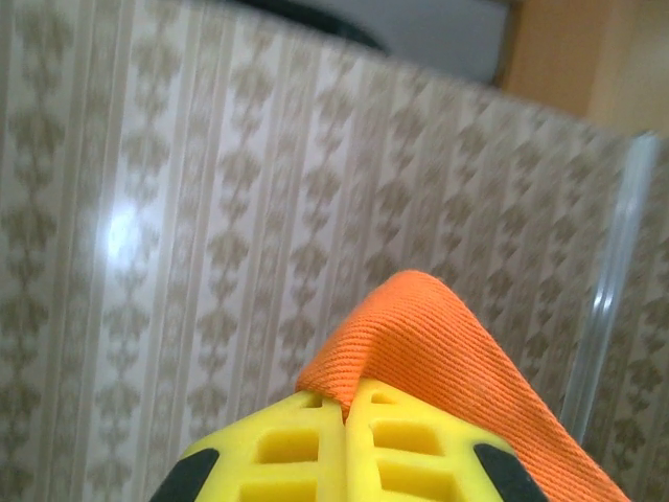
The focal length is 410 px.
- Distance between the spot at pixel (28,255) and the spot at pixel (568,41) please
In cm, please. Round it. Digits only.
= 224
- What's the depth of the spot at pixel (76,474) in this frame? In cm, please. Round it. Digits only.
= 66
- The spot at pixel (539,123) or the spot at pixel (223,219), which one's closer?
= spot at pixel (223,219)
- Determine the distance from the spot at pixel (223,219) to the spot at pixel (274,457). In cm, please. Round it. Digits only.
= 62
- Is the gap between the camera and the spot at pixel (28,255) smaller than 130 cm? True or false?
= True.
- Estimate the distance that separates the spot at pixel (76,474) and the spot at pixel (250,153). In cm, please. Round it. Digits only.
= 60
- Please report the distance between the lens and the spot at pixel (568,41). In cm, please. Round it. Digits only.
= 189
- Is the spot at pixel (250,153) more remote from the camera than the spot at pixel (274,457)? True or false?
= True.
